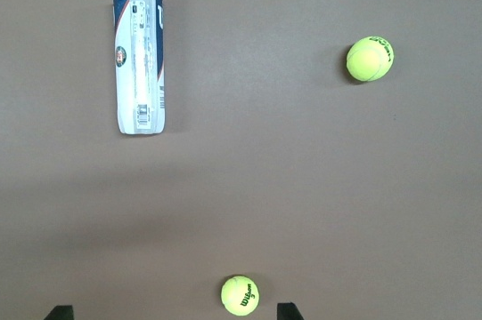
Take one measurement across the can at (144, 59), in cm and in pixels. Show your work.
True size ≈ 7.2 cm
Edges: (115, 61), (163, 59)
Apparent size = √((163 − 115)² + (61 − 59)²) = 48 px
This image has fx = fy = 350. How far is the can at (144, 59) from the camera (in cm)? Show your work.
Depth = focal length × true size / apparent size = 350 × 7.2 / 48 = 52.5 cm
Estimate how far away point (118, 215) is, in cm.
63.1
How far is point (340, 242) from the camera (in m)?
0.640
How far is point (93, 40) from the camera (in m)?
0.569
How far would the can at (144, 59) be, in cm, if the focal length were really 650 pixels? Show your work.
Depth = focal length × true size / apparent size = 650 × 7.2 / 48 = 97.5 cm
